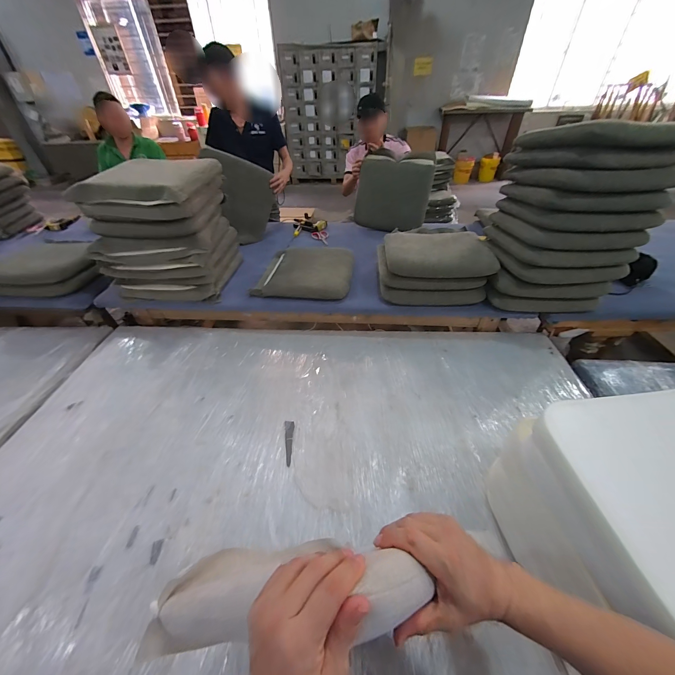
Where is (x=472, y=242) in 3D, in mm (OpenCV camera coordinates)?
(595, -416, 1289)

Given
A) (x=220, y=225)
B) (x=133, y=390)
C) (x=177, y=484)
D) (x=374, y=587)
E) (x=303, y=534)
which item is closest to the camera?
(x=374, y=587)

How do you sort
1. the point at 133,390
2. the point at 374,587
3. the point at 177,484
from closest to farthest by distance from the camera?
the point at 374,587
the point at 177,484
the point at 133,390

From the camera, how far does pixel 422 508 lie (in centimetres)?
80.5

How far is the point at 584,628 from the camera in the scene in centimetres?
30.2

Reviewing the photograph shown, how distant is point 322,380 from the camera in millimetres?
1149

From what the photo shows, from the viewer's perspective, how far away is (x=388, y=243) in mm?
1366

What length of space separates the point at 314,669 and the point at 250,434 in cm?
80.7

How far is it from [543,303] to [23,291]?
232.2cm

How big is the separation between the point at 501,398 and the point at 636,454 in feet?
1.25

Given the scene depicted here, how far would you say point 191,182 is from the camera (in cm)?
108.7

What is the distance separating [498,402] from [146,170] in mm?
1549

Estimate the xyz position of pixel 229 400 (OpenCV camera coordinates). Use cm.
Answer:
(-40.6, 23.5, 110.3)

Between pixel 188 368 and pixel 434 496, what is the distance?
101.8cm

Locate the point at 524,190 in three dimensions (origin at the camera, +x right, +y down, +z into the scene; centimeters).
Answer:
(72.0, -56.4, 112.8)

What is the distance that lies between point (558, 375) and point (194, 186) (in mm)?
1549

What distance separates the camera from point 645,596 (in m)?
0.39

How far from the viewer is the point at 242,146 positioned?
5.968ft

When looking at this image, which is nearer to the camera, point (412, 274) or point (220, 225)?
point (412, 274)

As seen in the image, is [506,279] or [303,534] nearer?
[303,534]

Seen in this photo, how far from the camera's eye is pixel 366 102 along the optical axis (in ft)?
6.01

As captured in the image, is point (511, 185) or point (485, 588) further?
point (511, 185)

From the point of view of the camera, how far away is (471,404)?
3.449ft
